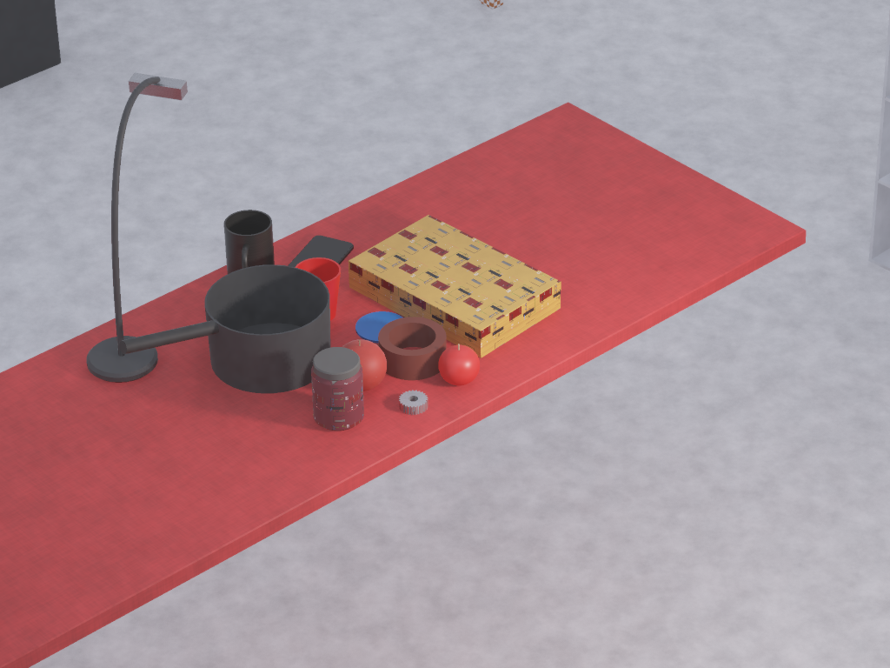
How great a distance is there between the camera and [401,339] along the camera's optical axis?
182.55 inches

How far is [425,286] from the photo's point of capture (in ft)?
15.408

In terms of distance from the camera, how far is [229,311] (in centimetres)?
465.9

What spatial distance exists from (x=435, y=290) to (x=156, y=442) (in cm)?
54.8

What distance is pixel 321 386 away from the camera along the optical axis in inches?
174.08

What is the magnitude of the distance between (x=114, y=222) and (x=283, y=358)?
34.1 cm

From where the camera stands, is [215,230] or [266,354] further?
[215,230]

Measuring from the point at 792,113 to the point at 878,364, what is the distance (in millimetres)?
1049

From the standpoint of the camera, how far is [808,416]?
5.930 m

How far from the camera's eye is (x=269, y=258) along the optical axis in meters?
4.780

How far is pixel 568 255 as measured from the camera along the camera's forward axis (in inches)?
191.56

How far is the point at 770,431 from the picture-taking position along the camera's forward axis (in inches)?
231.81

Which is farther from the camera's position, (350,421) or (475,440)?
(475,440)

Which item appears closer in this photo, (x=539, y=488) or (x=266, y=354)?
(x=266, y=354)

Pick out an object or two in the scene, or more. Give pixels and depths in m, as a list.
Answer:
- box [455, 284]: 4.699 m

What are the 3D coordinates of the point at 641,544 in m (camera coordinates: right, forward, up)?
(0.385, 5.597, -0.410)

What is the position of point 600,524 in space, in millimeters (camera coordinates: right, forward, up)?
(306, 5647, -376)

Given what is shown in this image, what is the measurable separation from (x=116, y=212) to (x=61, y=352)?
299mm
